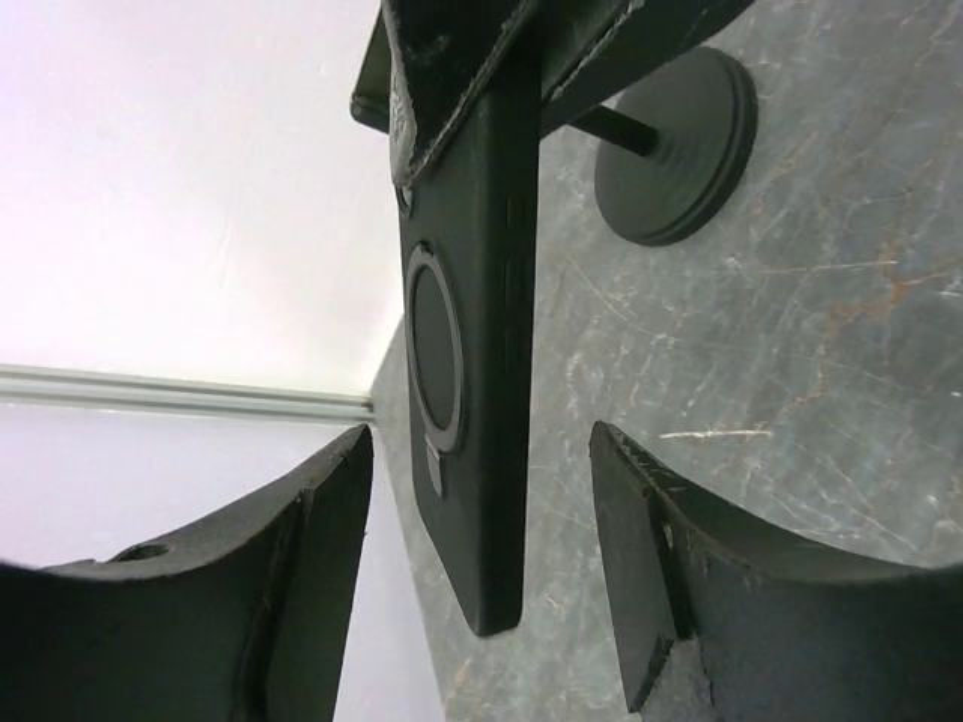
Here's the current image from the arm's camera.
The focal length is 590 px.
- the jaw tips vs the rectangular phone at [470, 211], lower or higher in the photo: Lower.
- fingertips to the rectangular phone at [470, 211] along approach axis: 1.6 centimeters.
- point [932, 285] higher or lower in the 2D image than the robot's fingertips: Higher.
